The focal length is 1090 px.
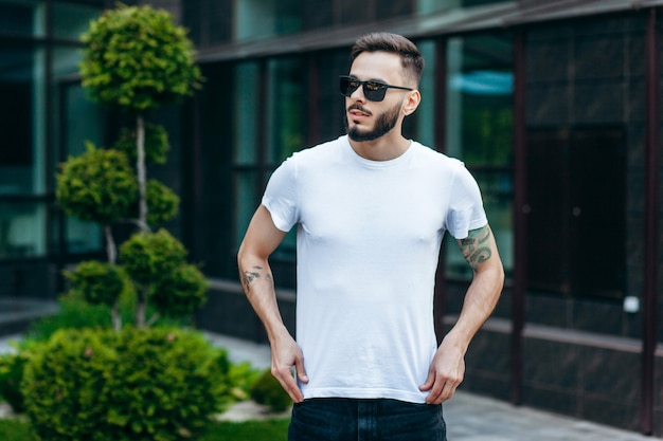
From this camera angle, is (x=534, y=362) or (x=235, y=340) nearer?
(x=534, y=362)

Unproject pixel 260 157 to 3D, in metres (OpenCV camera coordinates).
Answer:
(-0.91, -0.81, 13.87)

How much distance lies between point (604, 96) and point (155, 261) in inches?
176

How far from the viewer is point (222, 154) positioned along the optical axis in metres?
15.0

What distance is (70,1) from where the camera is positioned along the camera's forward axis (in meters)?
16.5

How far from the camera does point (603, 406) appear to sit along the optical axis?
30.4 ft

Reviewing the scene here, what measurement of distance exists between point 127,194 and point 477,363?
13.3 feet

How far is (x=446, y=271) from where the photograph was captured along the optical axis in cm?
1173

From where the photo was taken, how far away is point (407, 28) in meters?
11.7

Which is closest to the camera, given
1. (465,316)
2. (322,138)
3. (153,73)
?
(465,316)

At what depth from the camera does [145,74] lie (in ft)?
27.1

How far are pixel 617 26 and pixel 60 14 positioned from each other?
9.47 meters

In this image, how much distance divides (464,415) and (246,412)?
1.93 m

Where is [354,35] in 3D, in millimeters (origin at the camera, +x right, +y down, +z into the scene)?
(260, -2116, 12422)

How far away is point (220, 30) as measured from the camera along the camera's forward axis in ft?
49.3

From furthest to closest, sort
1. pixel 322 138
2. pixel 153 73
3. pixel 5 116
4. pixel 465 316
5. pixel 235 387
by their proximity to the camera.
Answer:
pixel 5 116 → pixel 322 138 → pixel 235 387 → pixel 153 73 → pixel 465 316

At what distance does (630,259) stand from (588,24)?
2234mm

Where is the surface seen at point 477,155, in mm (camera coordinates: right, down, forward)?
(1525, -677, 11398)

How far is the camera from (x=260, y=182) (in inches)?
543

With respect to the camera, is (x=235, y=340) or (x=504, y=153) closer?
(x=504, y=153)

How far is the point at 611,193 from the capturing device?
9875 mm

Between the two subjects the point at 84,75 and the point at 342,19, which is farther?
the point at 342,19

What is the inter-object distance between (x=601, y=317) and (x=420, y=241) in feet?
22.8
